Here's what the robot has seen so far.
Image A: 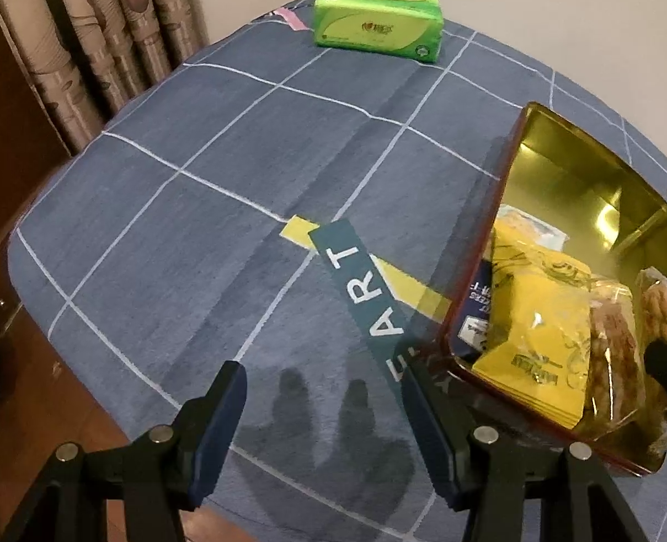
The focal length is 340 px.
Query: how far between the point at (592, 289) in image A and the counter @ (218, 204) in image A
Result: Straight-line distance, the point at (592, 289) in image A to the counter @ (218, 204) in image A: 9 inches.
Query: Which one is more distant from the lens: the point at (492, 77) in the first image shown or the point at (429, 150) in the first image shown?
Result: Between the point at (429, 150) in the first image shown and the point at (492, 77) in the first image shown, the one that lies farther from the camera is the point at (492, 77) in the first image shown.
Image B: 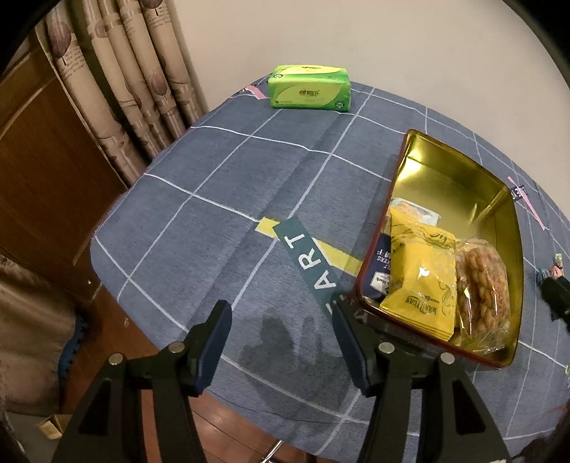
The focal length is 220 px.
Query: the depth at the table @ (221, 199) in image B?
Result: Measured from the camera, the table @ (221, 199) in image B is 9 inches away.
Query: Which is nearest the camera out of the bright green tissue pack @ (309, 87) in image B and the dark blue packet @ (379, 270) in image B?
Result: Depth-wise, of the bright green tissue pack @ (309, 87) in image B and the dark blue packet @ (379, 270) in image B, the nearer is the dark blue packet.
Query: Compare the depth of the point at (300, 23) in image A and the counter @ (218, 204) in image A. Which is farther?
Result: From the camera's viewpoint, the farther of the point at (300, 23) in image A and the counter @ (218, 204) in image A is the point at (300, 23) in image A.
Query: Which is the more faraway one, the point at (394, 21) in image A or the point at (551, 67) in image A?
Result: As for the point at (394, 21) in image A and the point at (551, 67) in image A, the farther away is the point at (551, 67) in image A.
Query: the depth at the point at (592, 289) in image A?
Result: The estimated depth of the point at (592, 289) in image A from the camera is 6 inches.
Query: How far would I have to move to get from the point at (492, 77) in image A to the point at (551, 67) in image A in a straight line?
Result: The actual distance between the point at (492, 77) in image A and the point at (551, 67) in image A is close to 6 inches.
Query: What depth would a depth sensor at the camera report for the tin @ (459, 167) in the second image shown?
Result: The tin @ (459, 167) in the second image shown lies at roughly 8 inches from the camera.
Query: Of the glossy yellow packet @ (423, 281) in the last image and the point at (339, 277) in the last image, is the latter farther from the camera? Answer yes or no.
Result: yes
